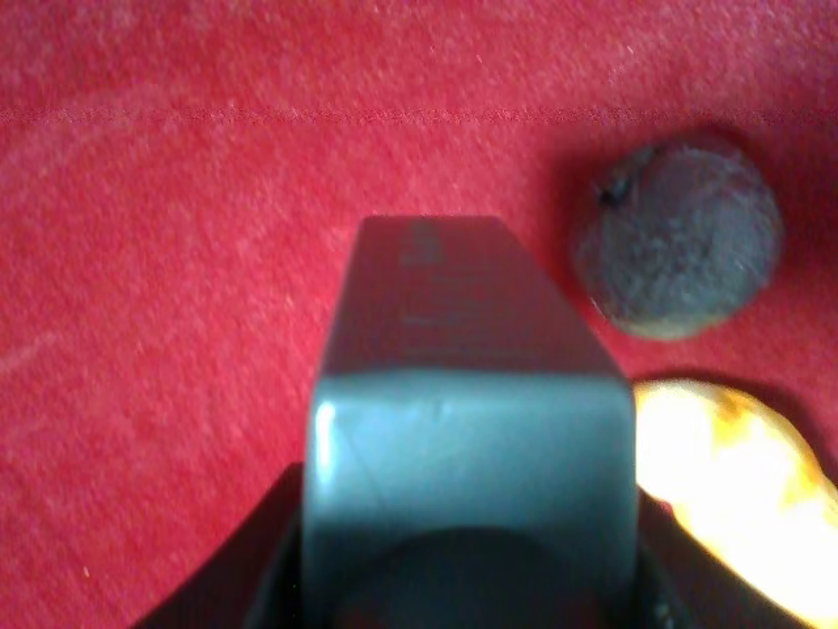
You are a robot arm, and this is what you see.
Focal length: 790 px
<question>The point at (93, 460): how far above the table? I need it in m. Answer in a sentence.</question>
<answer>Its height is 0.000 metres.</answer>
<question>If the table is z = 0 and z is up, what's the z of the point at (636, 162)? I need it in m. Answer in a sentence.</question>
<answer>It's 0.043 metres up.</answer>
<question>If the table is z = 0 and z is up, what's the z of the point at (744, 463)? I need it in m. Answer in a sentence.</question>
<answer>Its height is 0.035 metres.</answer>
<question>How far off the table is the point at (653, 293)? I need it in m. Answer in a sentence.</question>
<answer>It's 0.057 metres up.</answer>
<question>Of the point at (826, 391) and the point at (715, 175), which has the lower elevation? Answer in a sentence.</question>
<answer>It's the point at (826, 391).</answer>
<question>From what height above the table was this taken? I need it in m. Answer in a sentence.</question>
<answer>It's 0.271 metres up.</answer>
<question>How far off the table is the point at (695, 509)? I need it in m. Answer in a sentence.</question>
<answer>It's 0.033 metres up.</answer>
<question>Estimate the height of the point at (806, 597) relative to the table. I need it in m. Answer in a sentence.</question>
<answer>Its height is 0.049 metres.</answer>
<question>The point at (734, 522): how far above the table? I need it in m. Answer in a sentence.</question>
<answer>Its height is 0.041 metres.</answer>
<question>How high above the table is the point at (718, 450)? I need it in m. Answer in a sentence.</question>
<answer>Its height is 0.032 metres.</answer>
